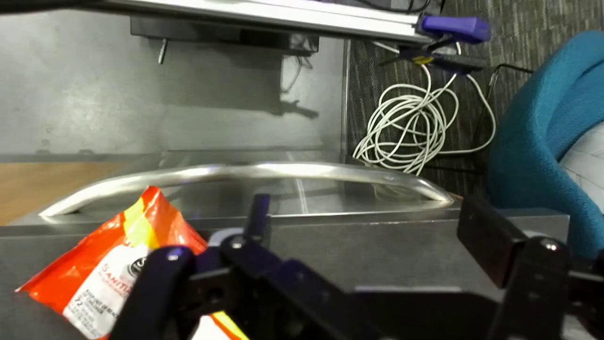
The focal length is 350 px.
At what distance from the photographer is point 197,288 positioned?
10.8 cm

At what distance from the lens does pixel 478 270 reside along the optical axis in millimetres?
444

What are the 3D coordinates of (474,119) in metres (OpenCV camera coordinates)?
(0.731, -0.215, 1.467)

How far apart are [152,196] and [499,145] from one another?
97.5 centimetres

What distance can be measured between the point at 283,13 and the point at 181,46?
93.5 cm

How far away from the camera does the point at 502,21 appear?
1471 mm

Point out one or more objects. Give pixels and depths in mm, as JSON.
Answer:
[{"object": "pack", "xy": [113, 275], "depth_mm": 318}]

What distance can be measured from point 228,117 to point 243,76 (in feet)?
0.533

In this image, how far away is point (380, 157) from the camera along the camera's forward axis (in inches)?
53.72

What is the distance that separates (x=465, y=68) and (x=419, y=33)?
0.543 feet

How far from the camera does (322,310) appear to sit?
79 millimetres

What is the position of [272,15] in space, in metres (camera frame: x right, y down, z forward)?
(-0.037, -0.195, 0.435)

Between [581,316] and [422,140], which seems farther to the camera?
[422,140]

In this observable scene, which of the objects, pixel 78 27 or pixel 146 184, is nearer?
pixel 146 184

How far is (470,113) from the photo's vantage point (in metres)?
1.460

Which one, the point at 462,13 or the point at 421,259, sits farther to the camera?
the point at 462,13

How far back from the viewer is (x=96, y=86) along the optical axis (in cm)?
119.9

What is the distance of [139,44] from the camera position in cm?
121.3
